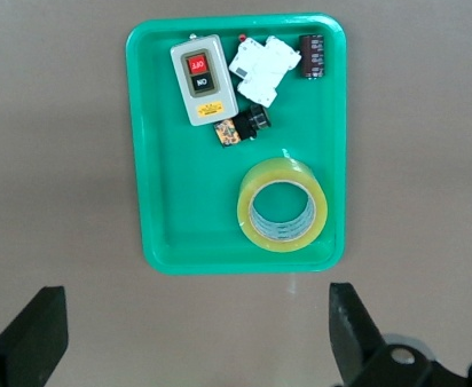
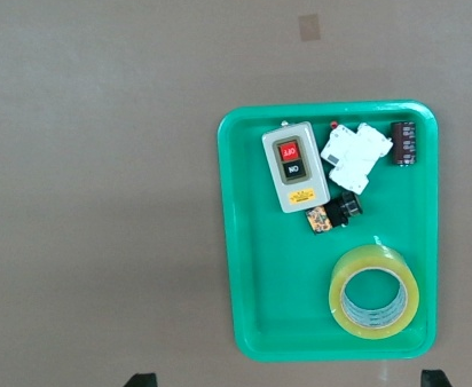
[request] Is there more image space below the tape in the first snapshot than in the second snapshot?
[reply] yes
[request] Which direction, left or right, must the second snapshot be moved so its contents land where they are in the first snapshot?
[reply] left
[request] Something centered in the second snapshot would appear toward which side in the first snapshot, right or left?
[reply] left
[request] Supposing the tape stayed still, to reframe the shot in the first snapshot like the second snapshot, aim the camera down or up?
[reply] up
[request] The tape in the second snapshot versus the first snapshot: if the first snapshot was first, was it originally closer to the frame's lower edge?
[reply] no
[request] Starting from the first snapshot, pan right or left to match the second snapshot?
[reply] left
